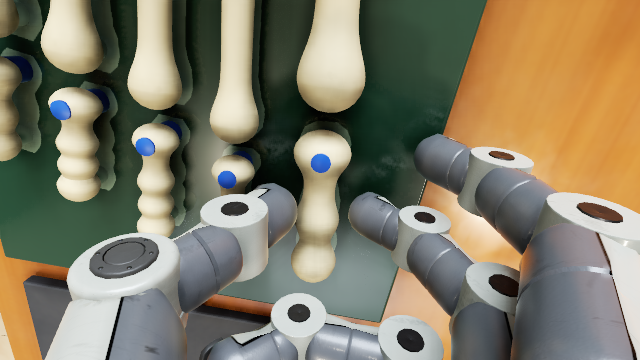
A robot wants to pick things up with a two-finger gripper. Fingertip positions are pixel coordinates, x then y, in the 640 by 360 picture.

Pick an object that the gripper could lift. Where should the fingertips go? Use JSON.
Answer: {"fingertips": [[56, 131], [129, 149]]}

